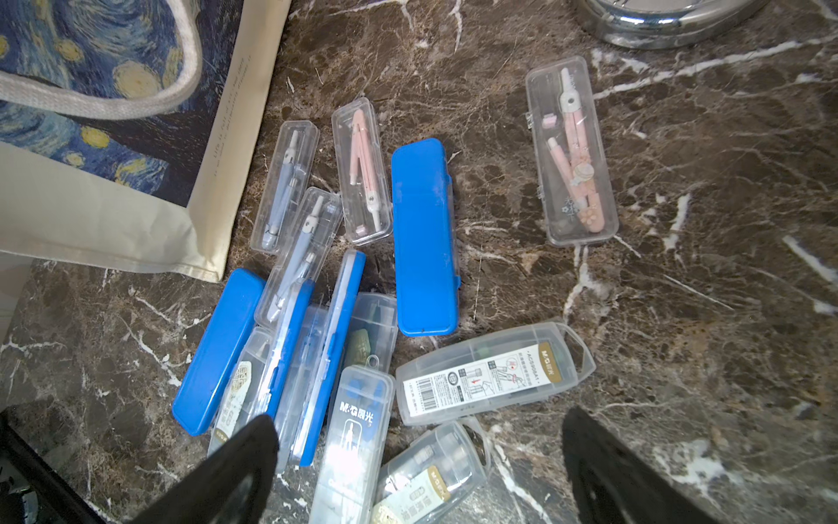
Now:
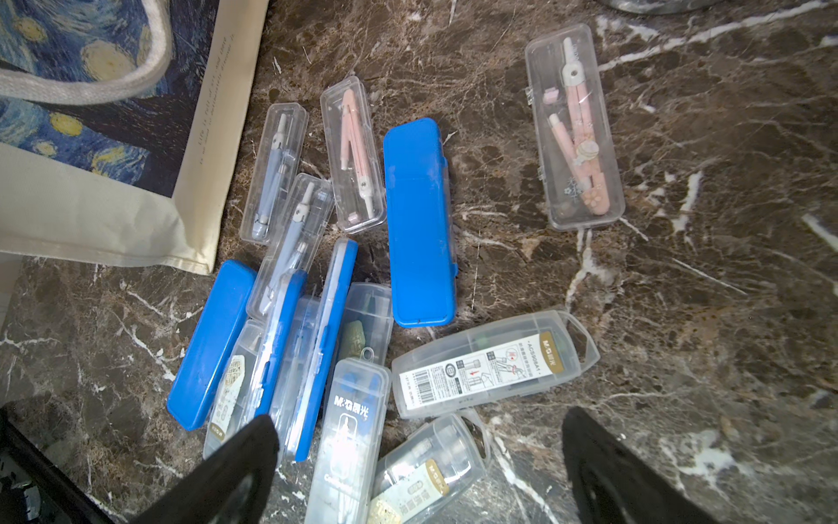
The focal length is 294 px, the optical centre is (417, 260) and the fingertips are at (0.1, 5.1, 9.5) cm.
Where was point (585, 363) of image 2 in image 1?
[582, 373]
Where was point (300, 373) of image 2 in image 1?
[307, 379]
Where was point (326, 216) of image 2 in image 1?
[334, 228]
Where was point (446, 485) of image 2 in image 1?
[448, 492]
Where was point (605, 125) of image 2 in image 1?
[600, 149]
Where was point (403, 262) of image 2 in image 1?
[408, 273]
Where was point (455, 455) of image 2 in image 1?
[456, 461]
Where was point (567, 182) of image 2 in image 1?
[564, 201]
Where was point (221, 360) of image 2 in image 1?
[228, 365]
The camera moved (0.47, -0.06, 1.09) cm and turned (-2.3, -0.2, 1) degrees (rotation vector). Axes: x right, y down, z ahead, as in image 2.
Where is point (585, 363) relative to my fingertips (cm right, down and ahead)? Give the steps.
In image 1: (582, 373)
Lens distortion: small
Corrected for the turn = (582, 373) rotated by (2.3, 0.2, -1) degrees = (583, 357)
Disparity in y = 357 - 363 = -6 px, too small to triangulate
Depth by eye ≈ 18.5 cm
Right of the camera ≈ 10.6 cm
Down from the camera ≈ 6.0 cm
Offset = (right, down, depth) - fingertips = (10.6, 6.0, 18.5) - (0.1, 5.1, 9.5) = (10.5, 0.9, 9.0) cm
Between the fingers? no
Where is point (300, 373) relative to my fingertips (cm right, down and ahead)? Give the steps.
In image 1: (307, 379)
Lens distortion: small
Corrected for the turn = (307, 379) rotated by (2.3, 0.2, -1) degrees = (312, 367)
Disparity in x = 312 - 300 = 12 px
Pixels from centre = 312 - 417 = -105 px
Depth = (focal length × move right - pixels from centre × move ahead) / disparity = (294 × 0.47 - (-105) × 1.09) / 12 = (138.18 - (-114.45)) / 12 = 252.63 / 12 = 21.1 cm
Right of the camera ≈ -8.3 cm
Down from the camera ≈ 7.6 cm
Offset = (right, down, depth) - fingertips = (-8.3, 7.6, 21.1) - (0.1, 5.1, 9.5) = (-8.4, 2.5, 11.6) cm
Between the fingers? no
